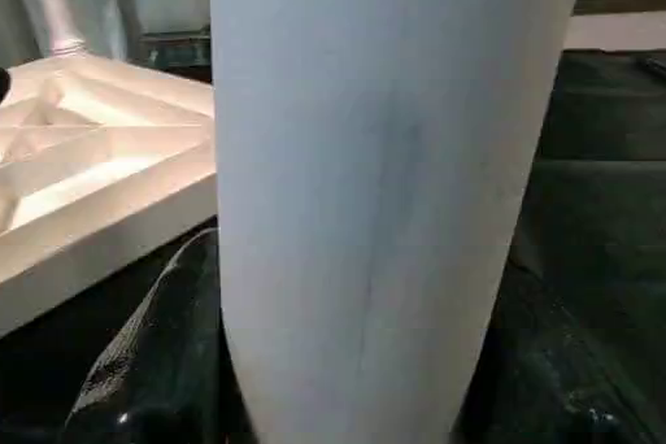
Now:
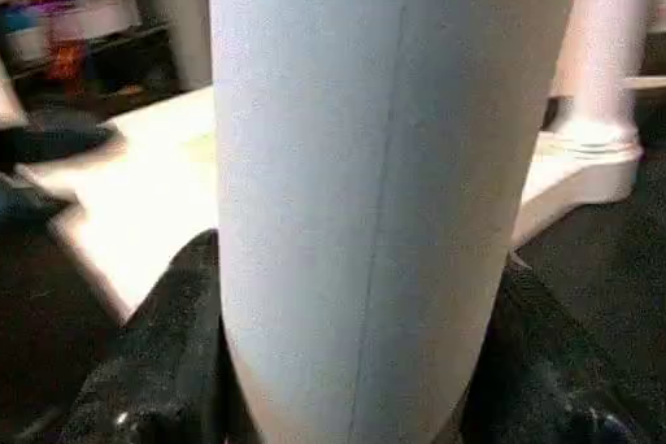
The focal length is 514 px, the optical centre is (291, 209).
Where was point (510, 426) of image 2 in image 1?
on the gripper
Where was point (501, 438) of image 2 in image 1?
on the gripper
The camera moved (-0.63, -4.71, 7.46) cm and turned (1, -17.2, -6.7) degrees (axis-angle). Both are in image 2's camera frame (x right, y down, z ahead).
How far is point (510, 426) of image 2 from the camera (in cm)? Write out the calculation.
Match in image 1: it moves with the camera, so can't triangulate
Estimated depth ≈ 6.7 cm
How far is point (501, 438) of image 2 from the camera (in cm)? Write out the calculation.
Match in image 1: it moves with the camera, so can't triangulate
Estimated depth ≈ 7.0 cm
